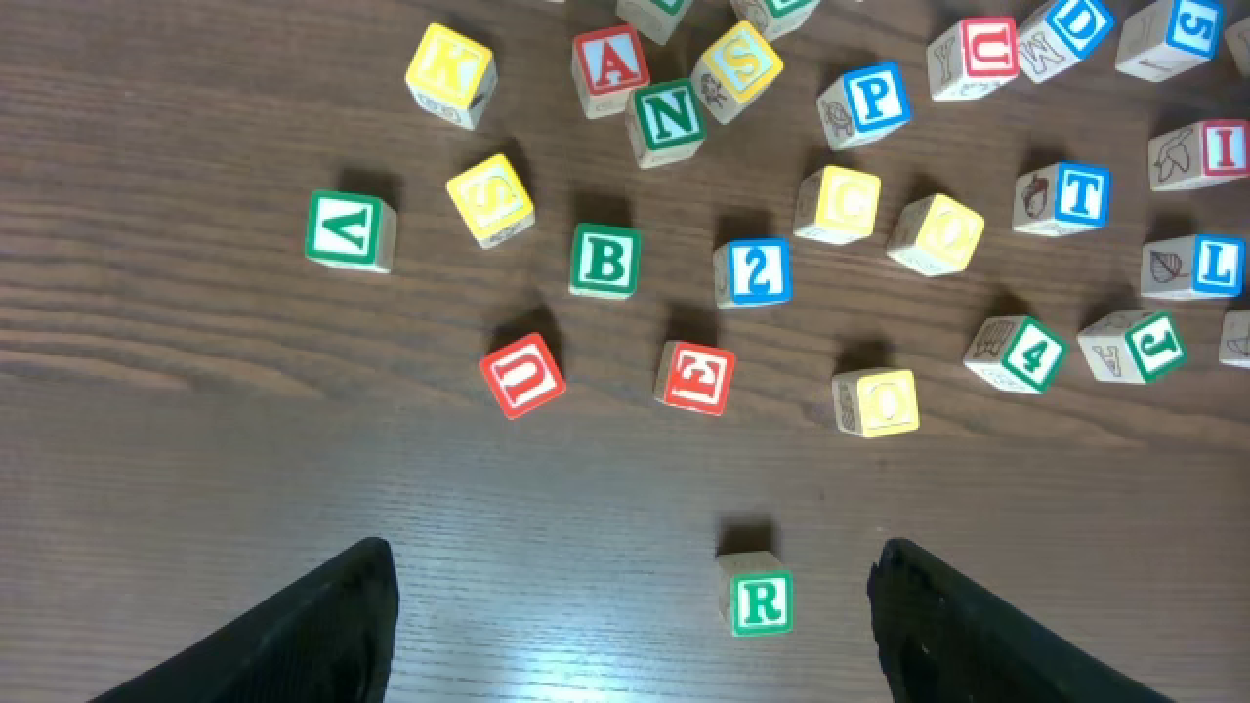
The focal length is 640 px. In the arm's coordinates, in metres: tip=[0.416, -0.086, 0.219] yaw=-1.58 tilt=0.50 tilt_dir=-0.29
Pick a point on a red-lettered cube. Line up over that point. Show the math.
Red-lettered cube: pixel (518, 370)
Where the gripper would land: (560, 429)
Error right in the image ≈ -0.020 m
Error up in the image ≈ 0.030 m
Image right, in the arm's axes = (cos(yaw), sin(yaw)) = (cos(-1.58), sin(-1.58)) = (-0.009, -1.000)
Image up, in the arm's axes = (-sin(yaw), cos(yaw)) = (1.000, -0.009)
Move = error right · image right + error up · image up = -0.020 · (-0.009, -1.000) + 0.030 · (1.000, -0.009) = (0.030, 0.020) m
Goal = tip + move = (0.416, -0.086) + (0.030, 0.020) = (0.446, -0.066) m
Length of the move = √(0.030² + 0.020²) = 0.036 m
Lined up before the move (within 0.02 m)? 0.036 ≥ 0.02, so no
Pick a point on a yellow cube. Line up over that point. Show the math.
Yellow cube: pixel (489, 194)
Where the gripper would land: (560, 429)
Error right in the image ≈ -0.034 m
Error up in the image ≈ 0.108 m
Image right, in the arm's axes = (cos(yaw), sin(yaw)) = (cos(-1.58), sin(-1.58)) = (-0.009, -1.000)
Image up, in the arm's axes = (-sin(yaw), cos(yaw)) = (1.000, -0.009)
Move = error right · image right + error up · image up = -0.034 · (-0.009, -1.000) + 0.108 · (1.000, -0.009) = (0.108, 0.033) m
Goal = tip + move = (0.416, -0.086) + (0.108, 0.033) = (0.524, -0.053) m
Length of the move = √(0.108² + 0.033²) = 0.113 m
Lined up before the move (within 0.02 m)? 0.113 ≥ 0.02, so no
